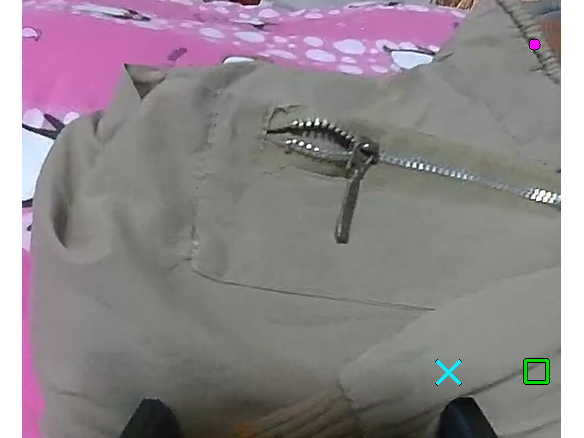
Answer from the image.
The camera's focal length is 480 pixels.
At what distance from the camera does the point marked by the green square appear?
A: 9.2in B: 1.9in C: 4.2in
C

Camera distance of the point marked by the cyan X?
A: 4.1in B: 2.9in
A

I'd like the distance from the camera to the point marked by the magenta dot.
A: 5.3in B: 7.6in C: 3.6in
B

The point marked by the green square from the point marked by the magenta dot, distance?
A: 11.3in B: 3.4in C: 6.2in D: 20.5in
C

